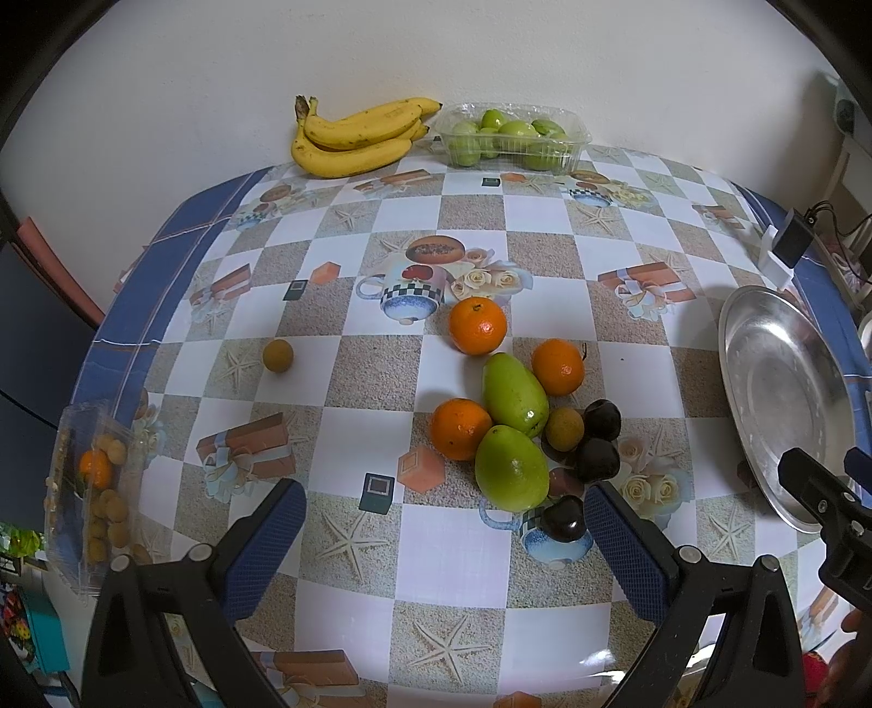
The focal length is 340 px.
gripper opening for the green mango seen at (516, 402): 3.4 centimeters
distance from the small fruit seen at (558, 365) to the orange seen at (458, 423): 7.0 centimeters
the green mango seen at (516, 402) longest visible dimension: 5.4 centimeters
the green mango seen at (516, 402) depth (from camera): 18.4 centimeters
